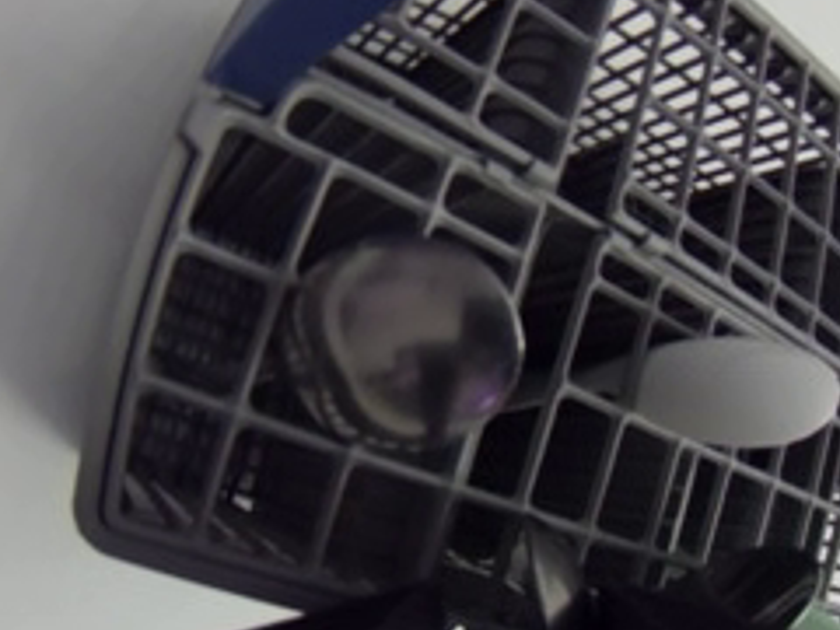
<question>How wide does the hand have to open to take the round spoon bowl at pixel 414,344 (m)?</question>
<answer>Around 0.031 m across.</answer>
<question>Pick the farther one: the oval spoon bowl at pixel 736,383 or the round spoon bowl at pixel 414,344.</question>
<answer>The oval spoon bowl is more distant.</answer>
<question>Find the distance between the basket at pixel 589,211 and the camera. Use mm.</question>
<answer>Roughly 133 mm.</answer>
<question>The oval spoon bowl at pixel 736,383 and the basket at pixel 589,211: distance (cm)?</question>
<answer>It's about 3.8 cm.</answer>
